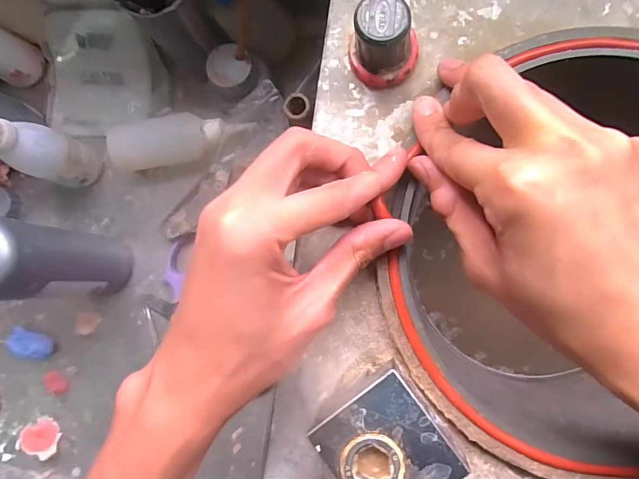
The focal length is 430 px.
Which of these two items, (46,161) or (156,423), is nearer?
(156,423)

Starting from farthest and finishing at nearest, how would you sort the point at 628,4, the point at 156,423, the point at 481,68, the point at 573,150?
1. the point at 628,4
2. the point at 156,423
3. the point at 481,68
4. the point at 573,150

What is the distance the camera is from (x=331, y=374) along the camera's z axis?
0.744 feet

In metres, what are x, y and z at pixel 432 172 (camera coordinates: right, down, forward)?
(0.055, -0.032, 0.202)

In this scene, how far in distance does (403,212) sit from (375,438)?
107mm

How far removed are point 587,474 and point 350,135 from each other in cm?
20.6

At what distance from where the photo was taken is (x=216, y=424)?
193mm

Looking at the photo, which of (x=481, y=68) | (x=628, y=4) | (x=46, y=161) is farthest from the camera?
(x=46, y=161)

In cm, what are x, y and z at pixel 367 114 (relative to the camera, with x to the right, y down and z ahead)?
(2.7, -6.8, 23.4)

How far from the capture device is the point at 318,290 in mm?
197

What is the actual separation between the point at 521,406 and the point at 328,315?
0.151 metres

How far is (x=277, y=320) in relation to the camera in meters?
0.185

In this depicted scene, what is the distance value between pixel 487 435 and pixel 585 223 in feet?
0.393

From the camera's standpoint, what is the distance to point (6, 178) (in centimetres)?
53.7

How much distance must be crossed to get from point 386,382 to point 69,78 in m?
0.542

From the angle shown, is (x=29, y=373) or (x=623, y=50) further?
(x=29, y=373)

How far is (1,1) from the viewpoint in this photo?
473 millimetres

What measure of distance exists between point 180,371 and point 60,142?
0.378 metres

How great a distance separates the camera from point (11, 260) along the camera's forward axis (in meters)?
0.360

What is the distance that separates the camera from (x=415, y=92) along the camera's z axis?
0.232 metres

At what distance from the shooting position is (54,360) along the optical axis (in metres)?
0.525

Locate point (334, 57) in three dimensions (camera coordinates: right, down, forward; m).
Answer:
(0.010, -0.101, 0.240)

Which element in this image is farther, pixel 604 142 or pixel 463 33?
pixel 463 33
